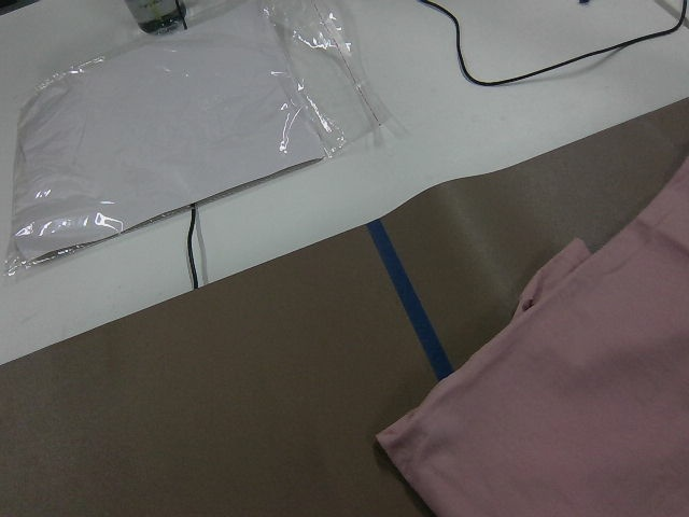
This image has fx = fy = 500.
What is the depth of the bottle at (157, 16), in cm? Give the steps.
Physical size ≈ 6.5 cm
Opposite edges: (134, 16), (183, 16)
Size in pixels = 183 − 134 = 49 px
Depth = focal length × physical size / size in pixels = 500 × 6.5 / 49 = 66.3 cm
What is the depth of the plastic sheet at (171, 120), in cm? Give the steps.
Physical size ≈ 41.4 cm
Opposite edges: (14, 178), (353, 53)
Size in pixels = √((353 − 14)² + (178 − 53)²) = 361 px
Depth = focal length × physical size / size in pixels = 500 × 41.4 / 361 = 57.3 cm
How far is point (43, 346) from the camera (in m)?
0.453
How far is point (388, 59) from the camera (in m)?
0.576
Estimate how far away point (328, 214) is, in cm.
47.6
